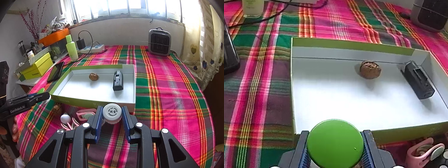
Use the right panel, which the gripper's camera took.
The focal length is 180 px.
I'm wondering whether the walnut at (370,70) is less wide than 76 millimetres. Yes.
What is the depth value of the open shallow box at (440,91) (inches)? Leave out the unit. 10.7
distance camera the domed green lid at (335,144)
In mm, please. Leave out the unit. 100
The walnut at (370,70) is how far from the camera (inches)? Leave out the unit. 9.6
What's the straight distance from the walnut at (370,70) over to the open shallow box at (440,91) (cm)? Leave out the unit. 13.4
